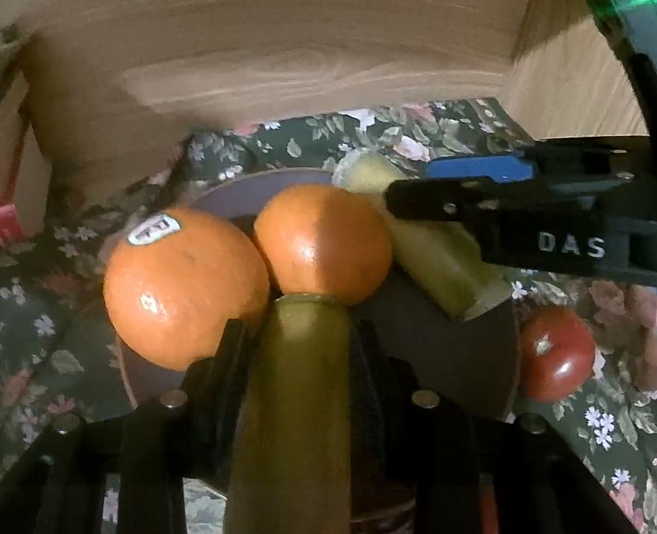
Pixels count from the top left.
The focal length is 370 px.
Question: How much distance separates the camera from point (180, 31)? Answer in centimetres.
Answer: 20.9

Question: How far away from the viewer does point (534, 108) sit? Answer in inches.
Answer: 14.4

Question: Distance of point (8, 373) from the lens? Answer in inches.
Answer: 4.8

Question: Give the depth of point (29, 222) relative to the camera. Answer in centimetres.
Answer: 16.7

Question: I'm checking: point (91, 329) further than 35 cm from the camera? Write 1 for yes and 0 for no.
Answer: 0

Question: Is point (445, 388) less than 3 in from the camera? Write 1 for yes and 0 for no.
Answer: 0

